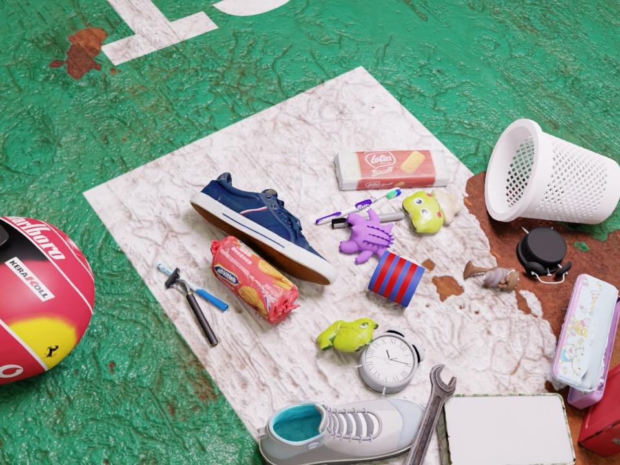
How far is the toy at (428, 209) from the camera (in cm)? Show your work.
Opposite edges: (411, 221), (456, 197)
Real span: about 9.8 cm
Span in the image = sqrt((456 - 411)^2 + (221 - 197)^2) = 51 px
Focal length: about 590 px
Depth = focal length * real span / span in the image = 590 * 9.8 / 51 = 113.4 cm
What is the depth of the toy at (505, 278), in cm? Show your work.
Opposite edges: (464, 271), (519, 281)
Real span: about 10.2 cm
Span in the image = sqrt((519 - 464)^2 + (281 - 271)^2) = 56 px
Depth = focal length * real span / span in the image = 590 * 10.2 / 56 = 107.5 cm
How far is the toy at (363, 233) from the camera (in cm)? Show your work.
Opposite edges: (367, 211), (367, 260)
Real span: about 8.9 cm
Span in the image = 260 - 211 = 49 px
Depth = focal length * real span / span in the image = 590 * 8.9 / 49 = 107.2 cm
